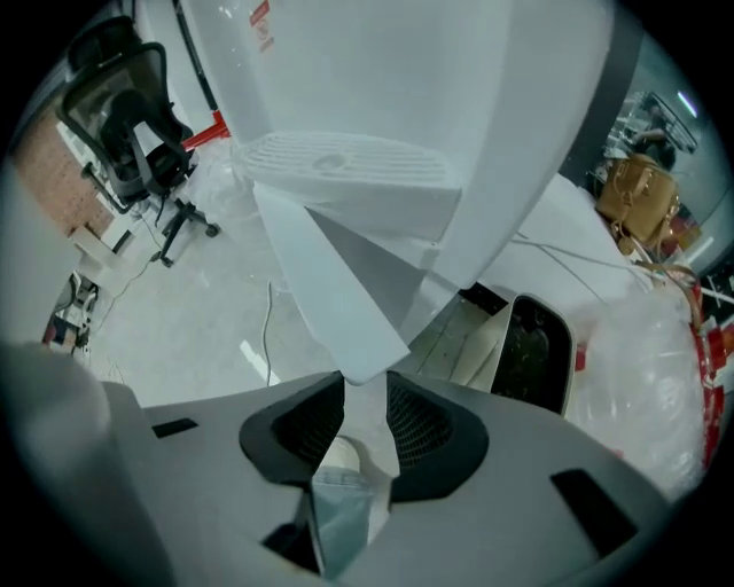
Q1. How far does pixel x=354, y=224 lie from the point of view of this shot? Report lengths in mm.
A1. Roughly 103 mm.

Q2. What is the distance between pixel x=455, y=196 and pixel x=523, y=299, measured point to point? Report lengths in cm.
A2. Roughly 36.1 cm.

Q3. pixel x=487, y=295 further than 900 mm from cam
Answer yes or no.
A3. No

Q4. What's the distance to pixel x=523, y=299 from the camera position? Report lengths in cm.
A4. Estimated at 28.2 cm.

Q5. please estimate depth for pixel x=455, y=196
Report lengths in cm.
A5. The depth is 6.3 cm.

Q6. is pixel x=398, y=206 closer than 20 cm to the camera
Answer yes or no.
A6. Yes

